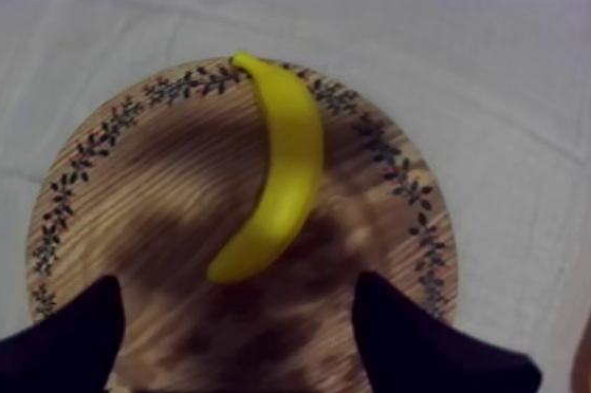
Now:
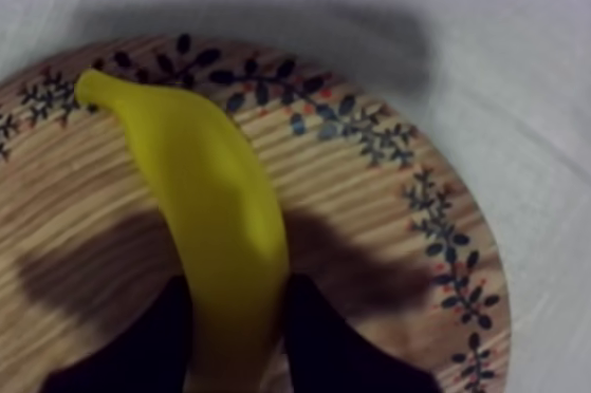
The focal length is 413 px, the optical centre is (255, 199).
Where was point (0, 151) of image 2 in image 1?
[131, 122]
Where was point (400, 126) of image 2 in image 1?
[347, 92]
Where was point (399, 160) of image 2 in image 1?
[349, 109]
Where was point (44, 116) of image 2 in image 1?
[159, 101]
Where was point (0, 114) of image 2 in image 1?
[131, 101]
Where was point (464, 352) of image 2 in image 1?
[417, 227]
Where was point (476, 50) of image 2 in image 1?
[394, 50]
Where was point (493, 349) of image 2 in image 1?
[438, 225]
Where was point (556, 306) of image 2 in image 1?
[489, 205]
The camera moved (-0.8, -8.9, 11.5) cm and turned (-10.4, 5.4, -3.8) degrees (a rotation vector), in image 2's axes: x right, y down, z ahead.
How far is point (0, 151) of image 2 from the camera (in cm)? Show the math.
Match in image 1: (131, 122)
Lens distortion: too large to triangulate
Estimated depth ≈ 13.6 cm
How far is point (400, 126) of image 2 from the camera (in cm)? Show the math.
Match in image 1: (347, 92)
Lens distortion: too large to triangulate
Estimated depth ≈ 13.9 cm
